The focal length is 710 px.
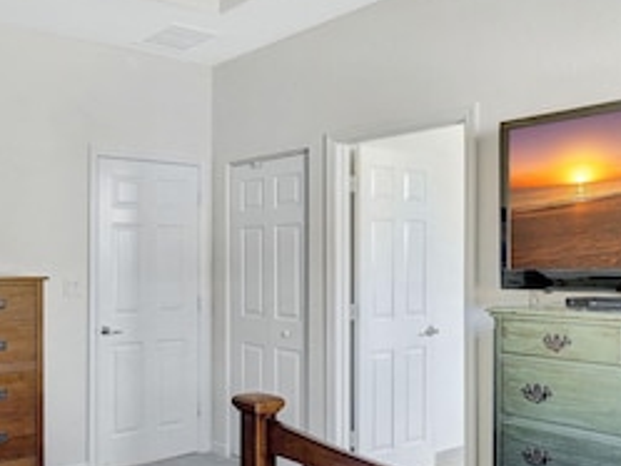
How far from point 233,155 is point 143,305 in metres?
1.16

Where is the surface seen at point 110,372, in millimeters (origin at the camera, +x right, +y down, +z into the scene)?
(-1256, 876, 4282)

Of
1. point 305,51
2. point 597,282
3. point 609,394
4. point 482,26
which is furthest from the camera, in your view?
point 305,51

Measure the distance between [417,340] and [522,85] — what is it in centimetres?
179

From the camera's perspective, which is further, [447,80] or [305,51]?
[305,51]

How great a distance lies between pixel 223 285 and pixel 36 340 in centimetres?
168

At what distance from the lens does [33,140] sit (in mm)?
3952

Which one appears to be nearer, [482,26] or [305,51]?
[482,26]

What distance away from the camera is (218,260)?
16.1 feet

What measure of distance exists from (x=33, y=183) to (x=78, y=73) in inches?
29.3

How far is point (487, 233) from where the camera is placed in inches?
138

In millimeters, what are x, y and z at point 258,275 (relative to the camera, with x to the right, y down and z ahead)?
(-368, 279, 4657)

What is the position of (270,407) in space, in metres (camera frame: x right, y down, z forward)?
(-0.13, 0.53, 2.16)

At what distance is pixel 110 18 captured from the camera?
12.7 ft

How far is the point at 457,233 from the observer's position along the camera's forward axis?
5.08m

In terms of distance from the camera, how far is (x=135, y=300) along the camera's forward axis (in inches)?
175

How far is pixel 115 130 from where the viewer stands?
438 centimetres

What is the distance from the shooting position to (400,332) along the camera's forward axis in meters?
4.53

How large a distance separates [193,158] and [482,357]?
2.31 metres

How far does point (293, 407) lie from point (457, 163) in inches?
75.7

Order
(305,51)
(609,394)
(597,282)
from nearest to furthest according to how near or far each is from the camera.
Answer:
(609,394) → (597,282) → (305,51)

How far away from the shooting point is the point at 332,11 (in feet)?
13.5

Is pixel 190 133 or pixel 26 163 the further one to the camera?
pixel 190 133
